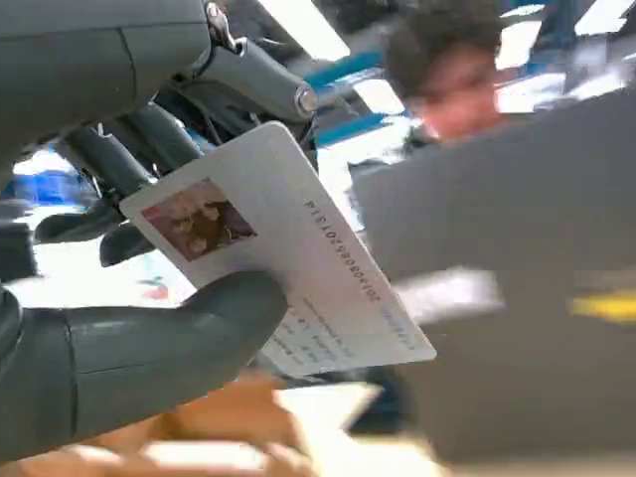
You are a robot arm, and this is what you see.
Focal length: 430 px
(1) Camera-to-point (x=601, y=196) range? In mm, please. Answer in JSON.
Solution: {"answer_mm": 286}
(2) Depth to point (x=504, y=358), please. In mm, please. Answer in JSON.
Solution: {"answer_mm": 322}
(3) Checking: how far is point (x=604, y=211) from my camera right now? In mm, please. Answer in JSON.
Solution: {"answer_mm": 287}
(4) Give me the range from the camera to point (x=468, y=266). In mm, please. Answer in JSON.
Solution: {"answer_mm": 315}
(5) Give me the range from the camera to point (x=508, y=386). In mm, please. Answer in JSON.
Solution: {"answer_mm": 325}
